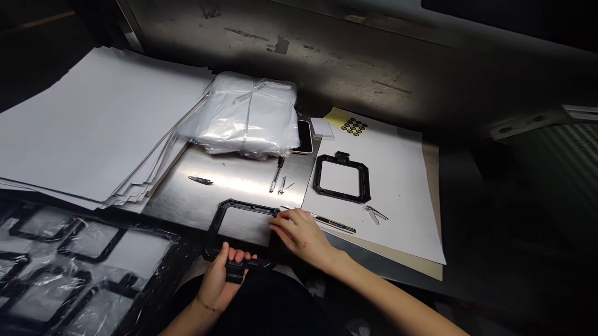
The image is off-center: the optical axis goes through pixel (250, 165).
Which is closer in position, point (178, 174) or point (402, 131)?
point (178, 174)

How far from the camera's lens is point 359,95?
43.4cm

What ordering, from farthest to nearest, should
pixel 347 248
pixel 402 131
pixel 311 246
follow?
pixel 402 131, pixel 347 248, pixel 311 246

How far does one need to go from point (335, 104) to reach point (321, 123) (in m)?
0.111

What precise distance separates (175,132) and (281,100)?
279 millimetres

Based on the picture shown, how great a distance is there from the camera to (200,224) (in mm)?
295

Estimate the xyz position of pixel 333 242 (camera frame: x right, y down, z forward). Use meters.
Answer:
(0.176, 0.217, 0.312)

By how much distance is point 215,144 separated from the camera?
0.331 metres

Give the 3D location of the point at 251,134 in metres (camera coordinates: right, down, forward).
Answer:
(0.002, -0.087, 0.321)

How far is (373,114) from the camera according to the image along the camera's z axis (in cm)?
47.9

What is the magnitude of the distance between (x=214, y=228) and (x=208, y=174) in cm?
15.0

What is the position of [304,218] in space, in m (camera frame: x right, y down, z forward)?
(0.090, 0.116, 0.243)

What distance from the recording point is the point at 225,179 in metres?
0.345

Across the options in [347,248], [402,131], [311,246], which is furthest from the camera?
[402,131]

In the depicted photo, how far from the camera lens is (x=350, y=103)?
465 mm

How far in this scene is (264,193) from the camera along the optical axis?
0.338m

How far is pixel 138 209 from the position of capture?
0.295 meters

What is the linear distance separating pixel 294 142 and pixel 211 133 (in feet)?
0.620

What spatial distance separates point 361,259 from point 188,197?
39.5cm

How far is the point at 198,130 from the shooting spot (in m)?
0.331

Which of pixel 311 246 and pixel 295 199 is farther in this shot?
pixel 295 199

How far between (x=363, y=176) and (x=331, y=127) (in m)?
0.209
